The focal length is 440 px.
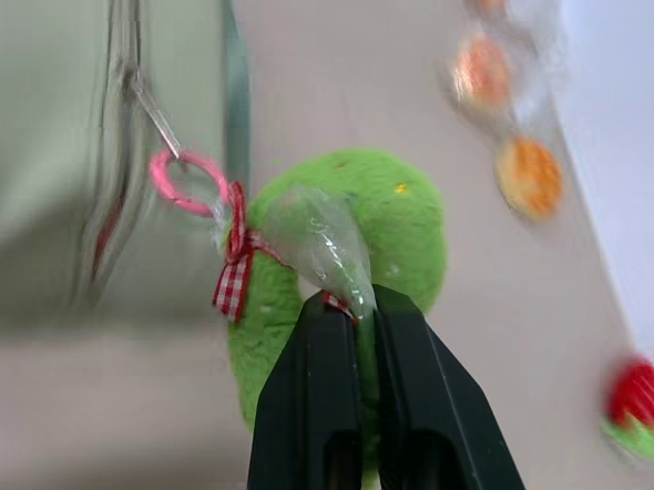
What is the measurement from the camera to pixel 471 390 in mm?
67

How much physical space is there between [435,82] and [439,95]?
16 millimetres

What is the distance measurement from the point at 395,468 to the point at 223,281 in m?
0.066

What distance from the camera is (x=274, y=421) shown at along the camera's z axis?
2.46 inches

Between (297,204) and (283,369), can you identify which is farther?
(297,204)

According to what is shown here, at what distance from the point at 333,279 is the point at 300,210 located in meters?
0.019

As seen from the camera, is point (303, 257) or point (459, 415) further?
point (303, 257)

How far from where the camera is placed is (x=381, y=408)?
0.070m

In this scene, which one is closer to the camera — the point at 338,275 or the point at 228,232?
the point at 338,275

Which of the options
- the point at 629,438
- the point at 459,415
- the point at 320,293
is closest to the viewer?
the point at 459,415

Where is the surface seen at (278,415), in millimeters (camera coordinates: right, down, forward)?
(-7, 25, 63)

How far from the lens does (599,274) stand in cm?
57.4

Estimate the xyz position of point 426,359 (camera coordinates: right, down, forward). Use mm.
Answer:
(15, 18, 69)

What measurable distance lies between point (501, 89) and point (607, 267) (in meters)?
0.275

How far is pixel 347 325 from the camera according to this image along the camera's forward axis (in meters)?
0.075

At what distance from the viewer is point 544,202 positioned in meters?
0.530

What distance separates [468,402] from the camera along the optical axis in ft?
0.213

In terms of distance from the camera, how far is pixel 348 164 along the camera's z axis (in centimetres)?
11.8

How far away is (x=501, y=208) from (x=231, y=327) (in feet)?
1.407

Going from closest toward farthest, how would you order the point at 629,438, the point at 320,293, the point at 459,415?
the point at 459,415, the point at 320,293, the point at 629,438

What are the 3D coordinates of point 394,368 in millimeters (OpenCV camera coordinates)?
(10, 19, 68)

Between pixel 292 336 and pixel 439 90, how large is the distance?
46.4 cm

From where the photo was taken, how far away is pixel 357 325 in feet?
0.260
